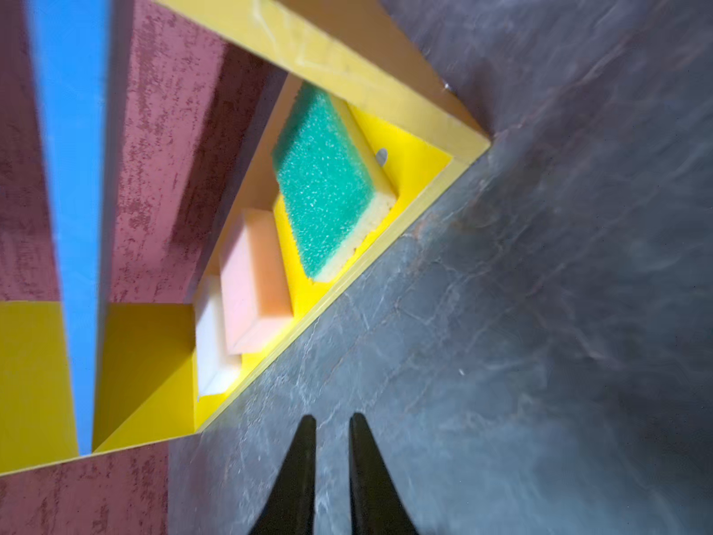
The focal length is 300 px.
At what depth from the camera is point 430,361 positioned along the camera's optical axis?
14.8 cm

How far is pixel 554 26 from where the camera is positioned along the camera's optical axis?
118mm

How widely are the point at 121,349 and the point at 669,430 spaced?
54.4 centimetres

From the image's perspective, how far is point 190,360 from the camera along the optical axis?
0.467 meters

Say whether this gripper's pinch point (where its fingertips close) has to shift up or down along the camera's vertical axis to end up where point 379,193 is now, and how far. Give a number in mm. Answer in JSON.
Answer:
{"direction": "up", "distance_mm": 81}

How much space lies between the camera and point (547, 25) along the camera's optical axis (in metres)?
0.119

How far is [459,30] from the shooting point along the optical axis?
0.481 ft

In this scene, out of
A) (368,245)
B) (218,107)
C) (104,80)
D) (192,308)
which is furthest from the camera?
(192,308)

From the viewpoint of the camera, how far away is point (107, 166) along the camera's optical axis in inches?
3.32

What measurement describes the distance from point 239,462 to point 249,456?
0.028 meters

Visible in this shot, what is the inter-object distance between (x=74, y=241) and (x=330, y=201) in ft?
0.367

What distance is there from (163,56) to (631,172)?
1.371ft

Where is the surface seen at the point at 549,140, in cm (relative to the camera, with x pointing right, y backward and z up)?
(7.0, -11.7, 4.4)

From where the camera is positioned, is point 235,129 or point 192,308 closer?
point 235,129

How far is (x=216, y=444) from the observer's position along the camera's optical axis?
1.234 feet

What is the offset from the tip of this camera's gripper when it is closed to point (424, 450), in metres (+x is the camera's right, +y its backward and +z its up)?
(0.042, -0.051, -0.032)

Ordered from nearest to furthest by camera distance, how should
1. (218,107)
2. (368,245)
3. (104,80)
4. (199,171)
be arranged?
(104,80) < (368,245) < (218,107) < (199,171)

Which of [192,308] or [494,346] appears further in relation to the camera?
[192,308]

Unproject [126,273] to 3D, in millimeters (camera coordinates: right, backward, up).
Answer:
(-460, -555, -12)

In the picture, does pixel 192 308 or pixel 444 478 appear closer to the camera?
pixel 444 478

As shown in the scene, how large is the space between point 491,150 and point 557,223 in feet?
0.130

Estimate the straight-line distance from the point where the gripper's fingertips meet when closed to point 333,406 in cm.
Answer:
11.3

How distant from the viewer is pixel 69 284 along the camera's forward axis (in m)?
0.110

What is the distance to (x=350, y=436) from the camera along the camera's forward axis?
0.088 metres

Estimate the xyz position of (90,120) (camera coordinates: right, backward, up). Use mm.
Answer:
(-69, -69, 35)

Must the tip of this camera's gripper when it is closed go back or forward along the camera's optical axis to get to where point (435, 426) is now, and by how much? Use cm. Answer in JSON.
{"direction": "forward", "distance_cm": 4.8}

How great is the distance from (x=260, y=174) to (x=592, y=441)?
0.299m
